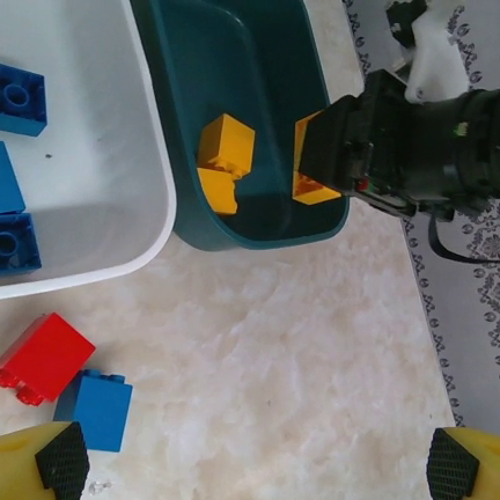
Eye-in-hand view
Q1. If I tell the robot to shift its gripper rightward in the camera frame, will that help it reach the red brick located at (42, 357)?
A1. No.

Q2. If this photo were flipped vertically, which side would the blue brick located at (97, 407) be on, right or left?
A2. Left.

